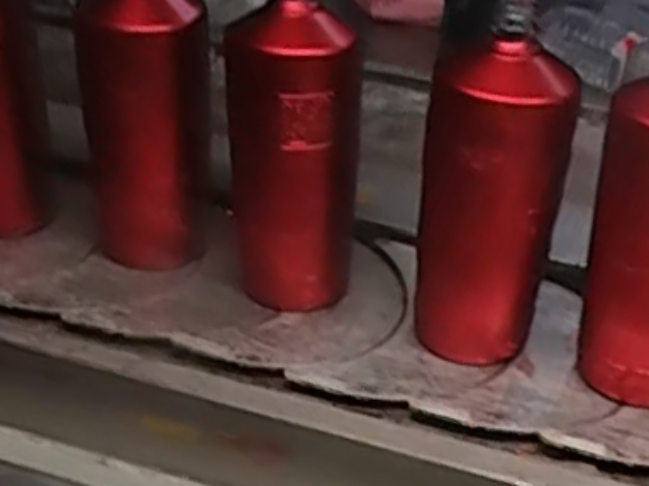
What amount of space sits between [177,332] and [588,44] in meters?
0.74

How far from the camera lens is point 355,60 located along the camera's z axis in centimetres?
63.5

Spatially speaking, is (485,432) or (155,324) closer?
(485,432)

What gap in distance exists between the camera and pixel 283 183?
64.9 centimetres

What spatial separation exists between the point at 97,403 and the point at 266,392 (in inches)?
4.14

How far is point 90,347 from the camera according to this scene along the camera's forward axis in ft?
2.12

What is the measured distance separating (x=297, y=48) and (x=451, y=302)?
0.623 feet

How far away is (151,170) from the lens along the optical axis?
0.72 metres

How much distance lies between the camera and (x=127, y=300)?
714mm

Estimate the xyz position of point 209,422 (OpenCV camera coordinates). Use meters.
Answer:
(-0.069, 0.107, 0.582)

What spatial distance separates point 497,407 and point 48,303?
0.34 metres

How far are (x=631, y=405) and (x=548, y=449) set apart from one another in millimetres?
71

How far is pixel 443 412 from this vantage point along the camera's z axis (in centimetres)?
59.0

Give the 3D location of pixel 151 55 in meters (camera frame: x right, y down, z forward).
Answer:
(-0.119, -0.130, 0.683)

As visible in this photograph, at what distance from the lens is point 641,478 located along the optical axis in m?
0.54

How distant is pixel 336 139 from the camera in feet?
2.11

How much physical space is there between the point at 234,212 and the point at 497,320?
206mm

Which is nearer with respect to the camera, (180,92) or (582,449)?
(582,449)

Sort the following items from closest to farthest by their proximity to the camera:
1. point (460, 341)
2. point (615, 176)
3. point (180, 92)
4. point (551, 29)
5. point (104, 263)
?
point (615, 176), point (460, 341), point (180, 92), point (104, 263), point (551, 29)

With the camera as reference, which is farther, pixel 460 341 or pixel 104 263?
pixel 104 263

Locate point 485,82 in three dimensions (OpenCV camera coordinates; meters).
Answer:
(0.091, -0.091, 0.551)

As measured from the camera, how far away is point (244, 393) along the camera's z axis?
607mm

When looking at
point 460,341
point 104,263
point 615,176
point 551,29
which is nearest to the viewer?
point 615,176
